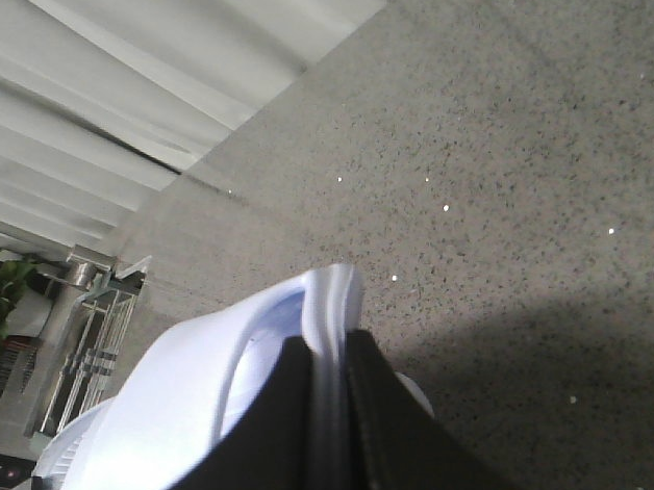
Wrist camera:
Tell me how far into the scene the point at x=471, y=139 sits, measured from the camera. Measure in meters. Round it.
Estimated at 0.36 m.
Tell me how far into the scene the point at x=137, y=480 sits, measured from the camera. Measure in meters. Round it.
Estimated at 0.15 m.
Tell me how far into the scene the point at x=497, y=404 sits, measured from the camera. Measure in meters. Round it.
Estimated at 0.27 m.
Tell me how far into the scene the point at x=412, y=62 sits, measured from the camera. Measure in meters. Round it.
Estimated at 0.47 m.
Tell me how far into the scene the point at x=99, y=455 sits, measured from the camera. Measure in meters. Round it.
Estimated at 0.17 m.
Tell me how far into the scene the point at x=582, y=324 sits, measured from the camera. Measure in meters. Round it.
Estimated at 0.25 m.
